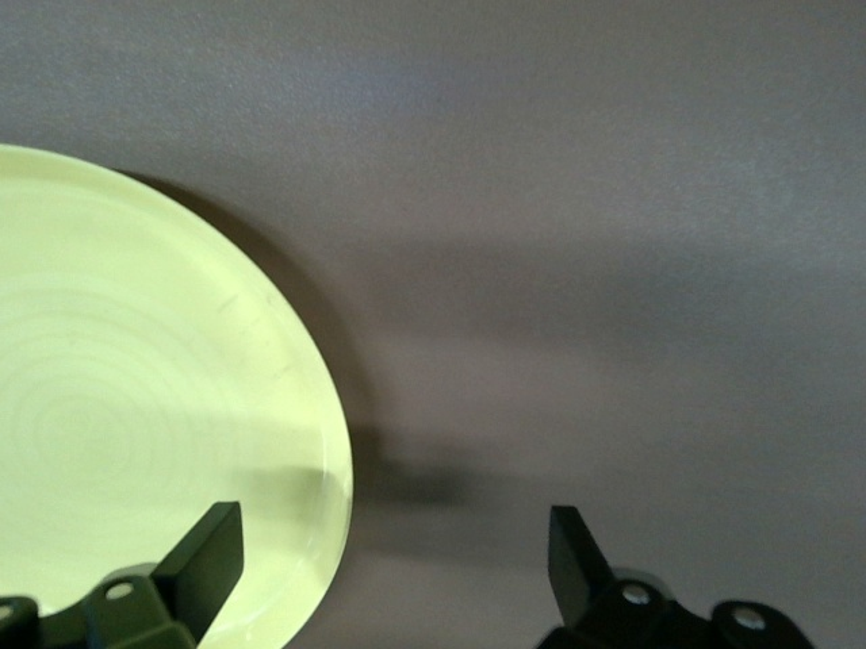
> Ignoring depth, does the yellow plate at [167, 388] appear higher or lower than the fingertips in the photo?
higher
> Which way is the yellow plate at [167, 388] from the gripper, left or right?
left
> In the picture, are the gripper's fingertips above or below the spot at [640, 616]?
above
